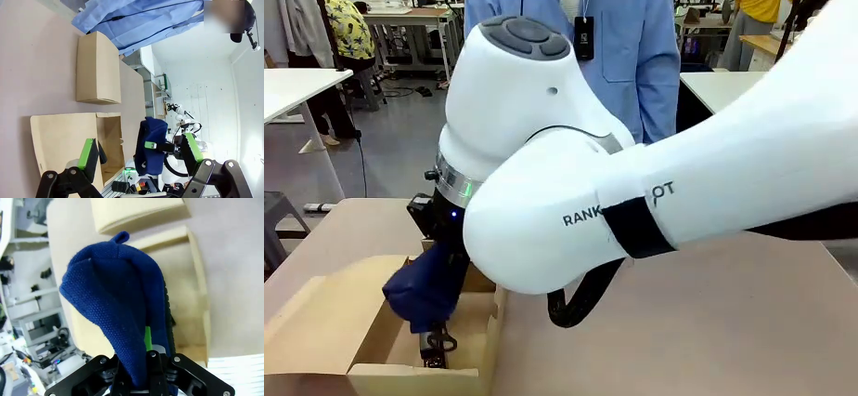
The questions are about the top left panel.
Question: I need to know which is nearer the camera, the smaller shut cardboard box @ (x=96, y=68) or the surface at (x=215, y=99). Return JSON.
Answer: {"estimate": "smaller shut cardboard box @ (x=96, y=68)"}

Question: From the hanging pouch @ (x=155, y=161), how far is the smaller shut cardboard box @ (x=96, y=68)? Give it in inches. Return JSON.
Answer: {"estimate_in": 14}

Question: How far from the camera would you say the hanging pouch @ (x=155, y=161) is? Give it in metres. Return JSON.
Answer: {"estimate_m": 0.47}

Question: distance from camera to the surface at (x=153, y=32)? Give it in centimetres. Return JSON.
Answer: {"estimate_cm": 77}

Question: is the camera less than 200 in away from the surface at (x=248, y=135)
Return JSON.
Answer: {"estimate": true}

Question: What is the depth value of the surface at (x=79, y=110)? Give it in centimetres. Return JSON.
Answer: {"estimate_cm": 49}

